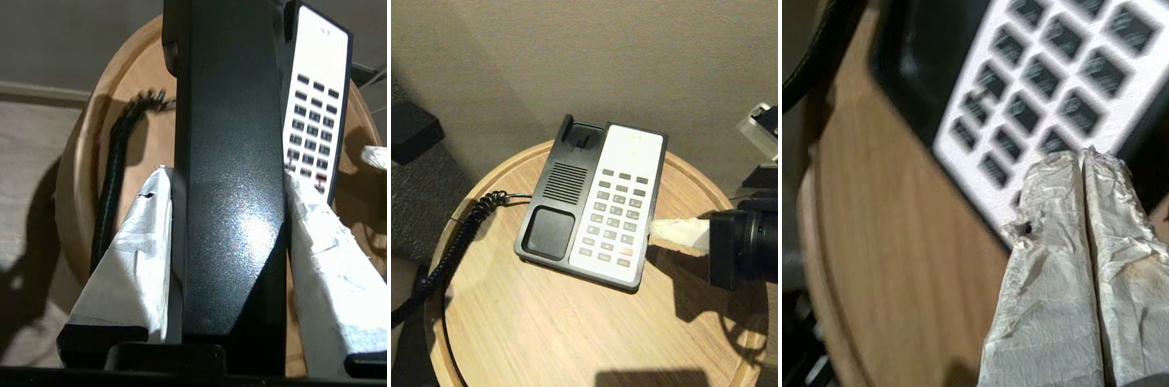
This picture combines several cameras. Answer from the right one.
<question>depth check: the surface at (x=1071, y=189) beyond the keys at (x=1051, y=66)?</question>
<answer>no</answer>
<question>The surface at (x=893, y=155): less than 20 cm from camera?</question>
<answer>no</answer>
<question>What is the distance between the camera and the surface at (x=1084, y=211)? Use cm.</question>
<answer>about 10.2 cm</answer>
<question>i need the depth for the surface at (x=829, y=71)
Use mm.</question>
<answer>about 349 mm</answer>
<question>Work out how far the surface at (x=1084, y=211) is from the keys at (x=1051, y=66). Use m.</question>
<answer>about 0.075 m</answer>
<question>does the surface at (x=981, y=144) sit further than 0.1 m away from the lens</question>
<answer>yes</answer>
